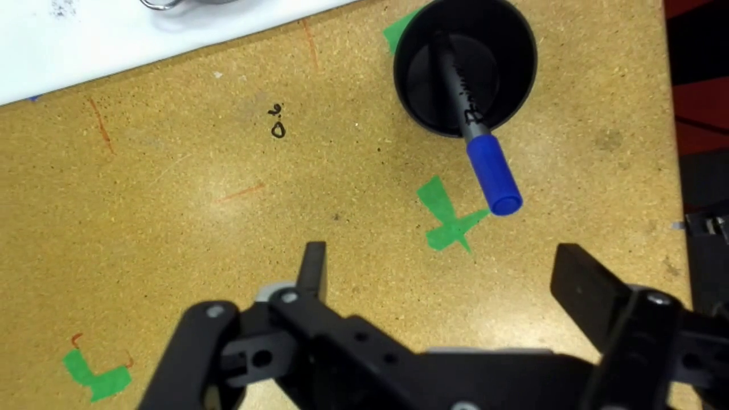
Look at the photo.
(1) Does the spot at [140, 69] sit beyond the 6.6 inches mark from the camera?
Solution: yes
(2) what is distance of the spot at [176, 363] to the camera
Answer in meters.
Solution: about 0.089 meters
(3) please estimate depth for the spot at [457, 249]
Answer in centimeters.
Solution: about 38.0 centimeters
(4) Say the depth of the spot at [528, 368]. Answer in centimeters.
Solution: about 9.1 centimeters
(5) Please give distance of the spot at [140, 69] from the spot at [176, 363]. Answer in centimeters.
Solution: about 37.8 centimeters
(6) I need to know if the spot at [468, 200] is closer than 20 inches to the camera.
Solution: yes
